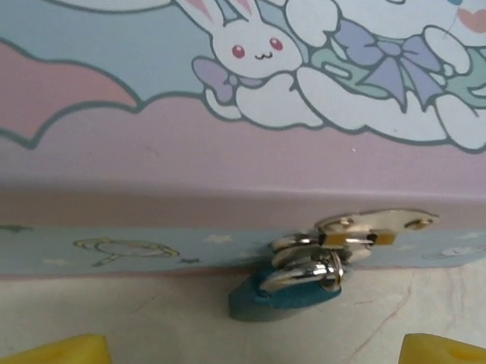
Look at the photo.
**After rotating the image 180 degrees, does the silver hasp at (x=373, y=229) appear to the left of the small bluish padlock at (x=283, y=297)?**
Yes

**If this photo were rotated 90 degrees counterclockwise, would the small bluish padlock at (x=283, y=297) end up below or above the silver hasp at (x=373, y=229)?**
Below

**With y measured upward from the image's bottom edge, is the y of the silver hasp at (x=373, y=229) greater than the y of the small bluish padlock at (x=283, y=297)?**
Yes

